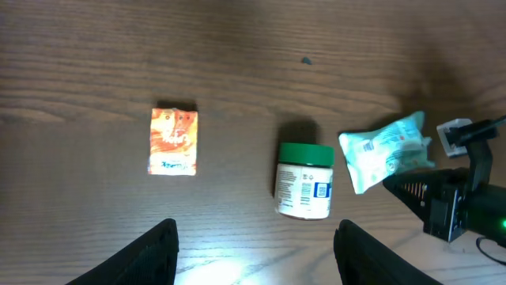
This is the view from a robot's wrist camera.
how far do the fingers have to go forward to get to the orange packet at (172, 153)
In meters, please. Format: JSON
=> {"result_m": 0.183}
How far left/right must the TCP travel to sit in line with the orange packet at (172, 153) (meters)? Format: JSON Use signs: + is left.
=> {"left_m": 0.092}
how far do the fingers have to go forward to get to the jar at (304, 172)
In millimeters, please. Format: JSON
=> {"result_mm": 169}
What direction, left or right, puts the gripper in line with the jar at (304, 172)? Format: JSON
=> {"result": "right"}
